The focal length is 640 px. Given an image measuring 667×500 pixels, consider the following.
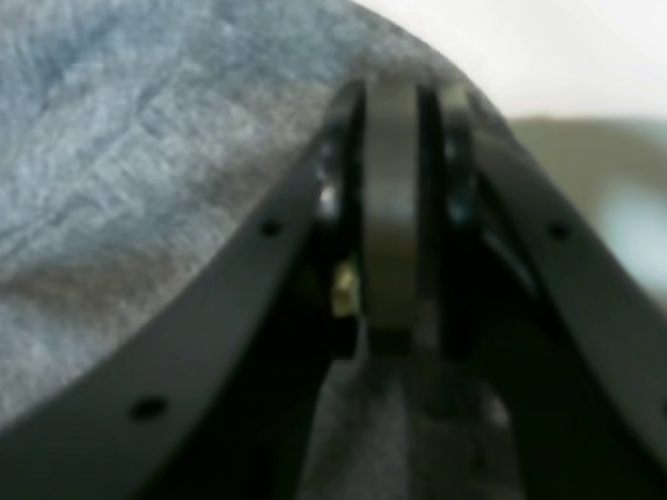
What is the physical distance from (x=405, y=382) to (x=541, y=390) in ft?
0.138

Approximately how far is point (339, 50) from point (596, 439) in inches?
2.95

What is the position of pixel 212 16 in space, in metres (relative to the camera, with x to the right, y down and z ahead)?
(-0.021, -0.041, 0.110)

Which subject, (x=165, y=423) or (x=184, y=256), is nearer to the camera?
(x=165, y=423)

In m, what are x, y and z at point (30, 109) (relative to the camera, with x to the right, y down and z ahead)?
(-0.056, -0.027, 0.124)

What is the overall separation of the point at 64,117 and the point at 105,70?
1.2 cm

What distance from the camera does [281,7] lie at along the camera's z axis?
0.108m

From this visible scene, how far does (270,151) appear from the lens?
0.373 feet

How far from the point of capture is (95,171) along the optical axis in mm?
120

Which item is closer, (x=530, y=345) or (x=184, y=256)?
(x=530, y=345)

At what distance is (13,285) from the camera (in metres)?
0.130

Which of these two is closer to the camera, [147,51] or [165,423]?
[165,423]

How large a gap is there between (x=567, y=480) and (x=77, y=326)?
95mm

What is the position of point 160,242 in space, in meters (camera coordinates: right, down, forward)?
(-0.031, -0.002, 0.121)

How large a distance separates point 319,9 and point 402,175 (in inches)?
1.51

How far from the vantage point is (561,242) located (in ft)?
0.252

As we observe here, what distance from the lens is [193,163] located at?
11.6 cm

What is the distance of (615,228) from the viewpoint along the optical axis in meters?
0.109

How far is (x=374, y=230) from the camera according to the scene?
0.292 ft

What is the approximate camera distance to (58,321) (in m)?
0.130
